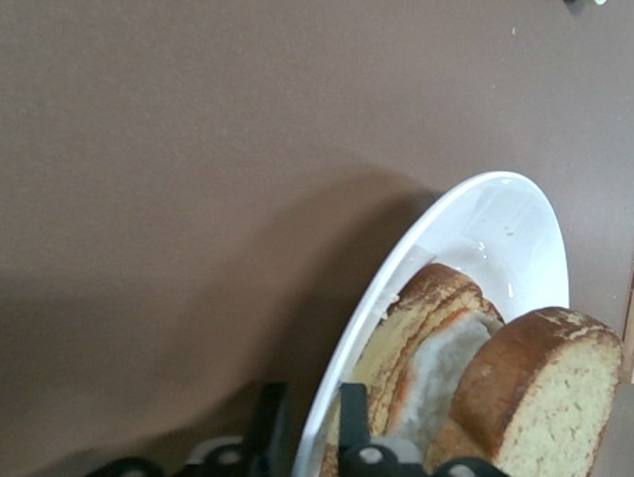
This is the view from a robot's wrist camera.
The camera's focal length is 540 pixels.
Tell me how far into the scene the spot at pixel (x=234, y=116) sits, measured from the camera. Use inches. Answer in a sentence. From where the picture was taken, the spot at pixel (x=234, y=116) is about 5.6 inches away.
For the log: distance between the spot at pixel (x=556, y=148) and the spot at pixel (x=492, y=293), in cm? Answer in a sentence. Taking depth into account, the spot at pixel (x=556, y=148) and the spot at pixel (x=492, y=293) are 14.3 centimetres apart.
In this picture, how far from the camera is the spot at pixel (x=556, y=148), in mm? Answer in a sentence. From the lens, the spot at pixel (x=556, y=148) is about 345 millimetres away.
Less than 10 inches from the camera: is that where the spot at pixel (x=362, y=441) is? Yes
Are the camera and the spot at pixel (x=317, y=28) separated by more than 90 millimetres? Yes
